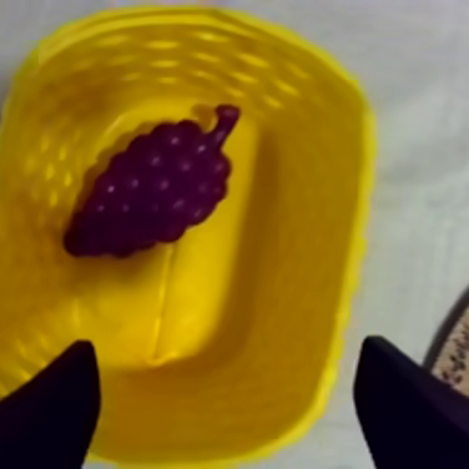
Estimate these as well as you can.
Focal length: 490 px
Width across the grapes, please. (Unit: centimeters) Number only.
6
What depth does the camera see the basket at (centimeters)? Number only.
26
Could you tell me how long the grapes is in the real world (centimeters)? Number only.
13
